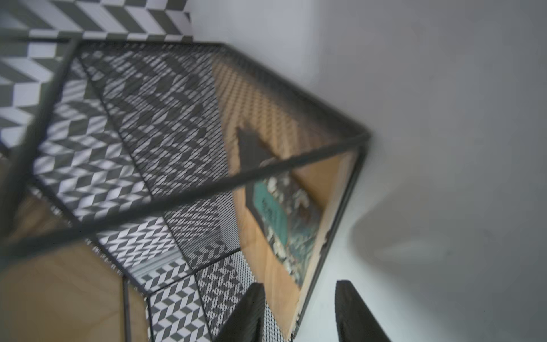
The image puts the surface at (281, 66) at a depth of 99 millimeters.
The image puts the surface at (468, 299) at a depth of 58 millimeters.
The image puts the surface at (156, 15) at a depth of 233 millimeters.
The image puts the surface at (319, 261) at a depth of 108 millimeters.
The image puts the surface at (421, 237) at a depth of 66 millimeters.
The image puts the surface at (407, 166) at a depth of 63 millimeters.
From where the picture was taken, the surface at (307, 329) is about 184 millimeters away.
